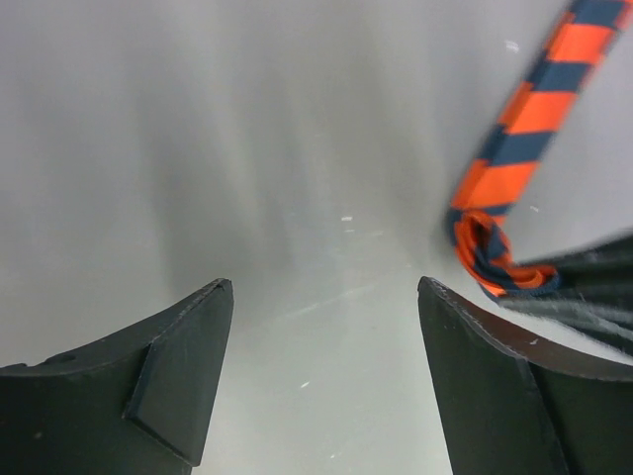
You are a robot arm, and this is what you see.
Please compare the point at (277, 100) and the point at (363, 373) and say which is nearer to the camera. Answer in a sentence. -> Of the point at (363, 373) and the point at (277, 100), the one nearer the lens is the point at (277, 100).
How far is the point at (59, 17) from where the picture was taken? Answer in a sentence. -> In this image, the depth of the point at (59, 17) is roughly 14.6 centimeters.
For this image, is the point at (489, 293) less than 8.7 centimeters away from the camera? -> No.
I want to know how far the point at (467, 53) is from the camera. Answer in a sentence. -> The range from the camera to the point at (467, 53) is 23.0 centimeters.
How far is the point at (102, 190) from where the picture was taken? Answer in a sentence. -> Seen from the camera, the point at (102, 190) lies at a depth of 16.0 centimeters.
